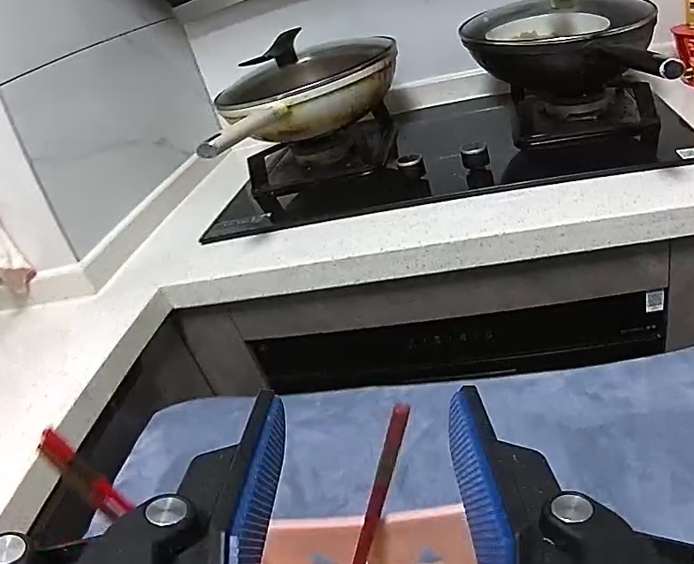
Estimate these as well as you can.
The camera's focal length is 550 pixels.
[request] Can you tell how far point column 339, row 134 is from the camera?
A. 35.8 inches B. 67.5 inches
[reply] A
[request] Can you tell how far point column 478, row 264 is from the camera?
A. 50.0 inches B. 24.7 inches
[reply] B
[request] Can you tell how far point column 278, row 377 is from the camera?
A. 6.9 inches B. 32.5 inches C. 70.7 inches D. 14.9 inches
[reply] B
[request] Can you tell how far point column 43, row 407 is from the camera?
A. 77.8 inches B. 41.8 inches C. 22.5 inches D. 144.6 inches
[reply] C
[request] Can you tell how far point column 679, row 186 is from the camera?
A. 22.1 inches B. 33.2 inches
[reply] A
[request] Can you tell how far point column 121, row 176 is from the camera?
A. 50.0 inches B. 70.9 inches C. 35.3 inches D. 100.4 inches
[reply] C
